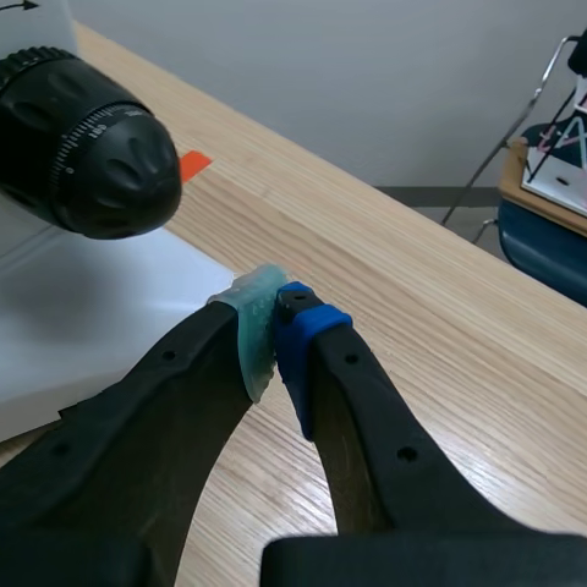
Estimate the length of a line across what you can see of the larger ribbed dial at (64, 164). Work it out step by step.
True span: about 5.1 cm
Endpoints: (33, 213), (117, 84)
Apparent span = sqrt((117 - 33)^2 + (213 - 84)^2) = 154 px
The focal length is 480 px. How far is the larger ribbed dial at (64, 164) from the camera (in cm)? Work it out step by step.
Distance from the camera = focal length * true span / apparent span = 480 * 5.1 / 154 = 15.9 cm
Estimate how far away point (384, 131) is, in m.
1.207
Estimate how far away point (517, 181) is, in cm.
94.8
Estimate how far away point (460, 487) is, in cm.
6.2
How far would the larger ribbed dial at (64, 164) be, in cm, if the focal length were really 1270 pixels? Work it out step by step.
Distance from the camera = focal length * true span / apparent span = 1270 * 5.1 / 154 = 42.1 cm
